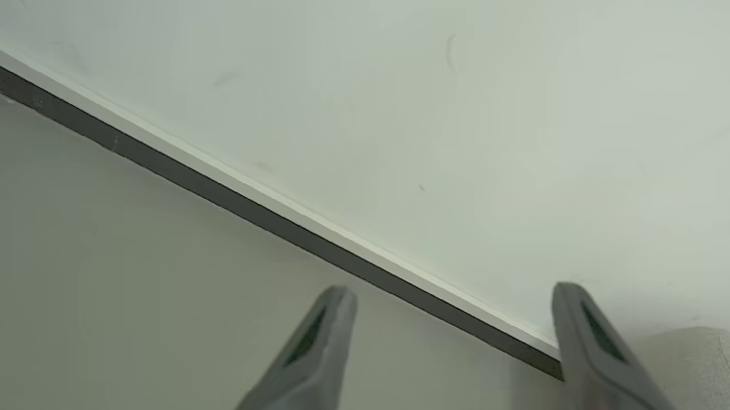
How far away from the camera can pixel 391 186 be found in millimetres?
691

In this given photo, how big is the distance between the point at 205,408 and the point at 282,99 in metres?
0.382

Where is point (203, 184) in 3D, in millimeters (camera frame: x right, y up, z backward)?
(-230, 27, -753)

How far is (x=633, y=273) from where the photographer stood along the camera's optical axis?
26.86 inches

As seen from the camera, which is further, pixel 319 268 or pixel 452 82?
pixel 319 268

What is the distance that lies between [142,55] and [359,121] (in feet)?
0.910

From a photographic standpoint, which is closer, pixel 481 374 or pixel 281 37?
pixel 281 37

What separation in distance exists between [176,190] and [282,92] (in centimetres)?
23.2

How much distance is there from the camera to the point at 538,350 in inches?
31.47

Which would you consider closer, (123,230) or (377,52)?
(377,52)

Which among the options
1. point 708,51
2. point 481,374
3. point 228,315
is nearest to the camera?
point 708,51

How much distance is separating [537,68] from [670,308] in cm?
45.1

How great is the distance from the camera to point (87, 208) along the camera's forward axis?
0.670 metres

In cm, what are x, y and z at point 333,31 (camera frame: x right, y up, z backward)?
(-3.4, 19.8, -59.4)

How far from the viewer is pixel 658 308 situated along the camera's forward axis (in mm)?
705

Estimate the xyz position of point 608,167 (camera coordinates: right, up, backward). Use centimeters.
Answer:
(31.5, 5.1, -60.1)

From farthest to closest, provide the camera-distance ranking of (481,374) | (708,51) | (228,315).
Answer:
(481,374) > (228,315) > (708,51)

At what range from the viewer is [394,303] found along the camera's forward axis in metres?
0.794

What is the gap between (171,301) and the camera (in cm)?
62.8

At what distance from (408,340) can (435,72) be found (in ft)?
1.322

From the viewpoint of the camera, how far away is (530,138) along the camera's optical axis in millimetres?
606

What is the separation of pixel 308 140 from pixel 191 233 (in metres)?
0.209

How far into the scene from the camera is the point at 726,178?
56.9 centimetres
